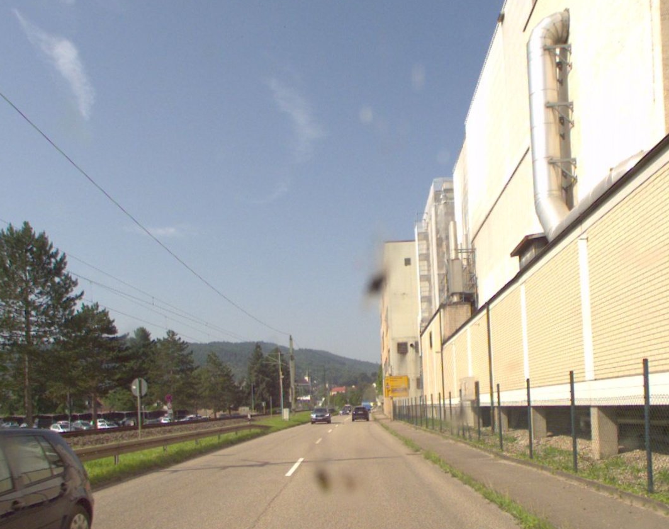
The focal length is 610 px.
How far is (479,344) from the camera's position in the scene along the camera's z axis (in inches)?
983

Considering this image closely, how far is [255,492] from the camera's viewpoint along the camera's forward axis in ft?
34.6

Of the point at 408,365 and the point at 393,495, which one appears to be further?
the point at 408,365

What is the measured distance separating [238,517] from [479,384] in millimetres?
18484

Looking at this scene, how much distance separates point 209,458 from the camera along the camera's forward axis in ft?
61.8

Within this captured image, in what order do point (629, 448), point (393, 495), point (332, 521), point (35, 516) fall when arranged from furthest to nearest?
1. point (629, 448)
2. point (393, 495)
3. point (332, 521)
4. point (35, 516)

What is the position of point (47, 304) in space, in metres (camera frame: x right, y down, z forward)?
(-21.74, 3.14, 46.95)

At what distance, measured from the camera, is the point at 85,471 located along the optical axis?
6.10 m

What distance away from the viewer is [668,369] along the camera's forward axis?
9.08 metres

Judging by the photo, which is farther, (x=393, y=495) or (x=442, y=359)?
(x=442, y=359)

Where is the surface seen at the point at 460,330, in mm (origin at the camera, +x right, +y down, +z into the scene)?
(6269, 3253, 30036)

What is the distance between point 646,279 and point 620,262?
108cm

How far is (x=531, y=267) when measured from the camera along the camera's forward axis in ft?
55.5

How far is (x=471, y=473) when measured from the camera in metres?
12.2

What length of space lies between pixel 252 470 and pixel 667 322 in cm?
983

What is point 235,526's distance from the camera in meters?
7.55

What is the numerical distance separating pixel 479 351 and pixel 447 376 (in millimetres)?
10761

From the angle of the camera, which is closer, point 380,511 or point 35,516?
point 35,516

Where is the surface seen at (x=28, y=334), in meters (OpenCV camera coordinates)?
(-24.15, 5.51, 48.46)

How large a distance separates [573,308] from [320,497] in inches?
280

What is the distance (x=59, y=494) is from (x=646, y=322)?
893cm

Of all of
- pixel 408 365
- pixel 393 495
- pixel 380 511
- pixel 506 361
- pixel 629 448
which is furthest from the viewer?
pixel 408 365

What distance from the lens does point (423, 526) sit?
724cm
